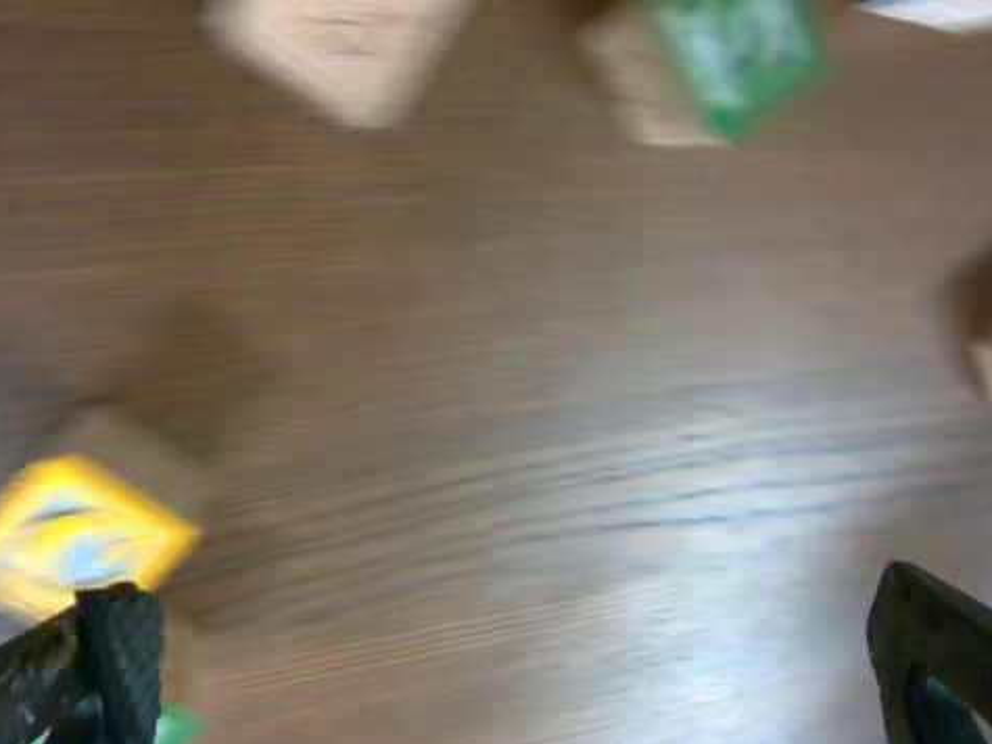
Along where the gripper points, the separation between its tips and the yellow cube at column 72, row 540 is 32 millimeters.
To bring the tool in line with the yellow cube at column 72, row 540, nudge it left.
